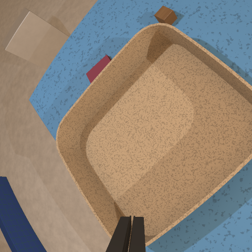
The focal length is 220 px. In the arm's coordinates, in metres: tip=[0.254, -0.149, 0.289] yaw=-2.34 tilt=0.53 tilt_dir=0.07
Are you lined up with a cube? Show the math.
Cube: pixel (165, 15)
Spot straight below the gripper: (207, 186)
Error right in the image ≈ -0.052 m
Error up in the image ≈ 0.305 m
Image right, in the arm's axes = (cos(yaw), sin(yaw)) = (cos(-2.34), sin(-2.34)) = (-0.696, -0.718)
Image up, in the arm's axes = (-sin(yaw), cos(yaw)) = (0.718, -0.696)
Move = error right * image right + error up * image up = -0.052 * (-0.696, -0.718) + 0.305 * (0.718, -0.696) = (0.255, -0.175) m
Target = tip + move = (0.254, -0.149) + (0.255, -0.175) = (0.509, -0.324) m
Distance to move = sqrt(0.255^2 + (-0.175)^2) = 0.309 m
Lined up (within 0.02 m)? 0.309 >= 0.02, so no
